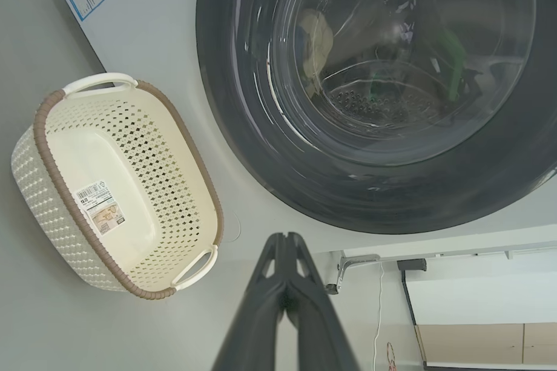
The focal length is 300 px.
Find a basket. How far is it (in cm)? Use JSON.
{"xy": [112, 180], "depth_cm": 51.7}
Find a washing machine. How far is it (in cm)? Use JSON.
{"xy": [411, 115], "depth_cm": 40.6}
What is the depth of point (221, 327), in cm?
68.1
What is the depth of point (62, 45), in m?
0.49
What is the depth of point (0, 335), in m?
0.35
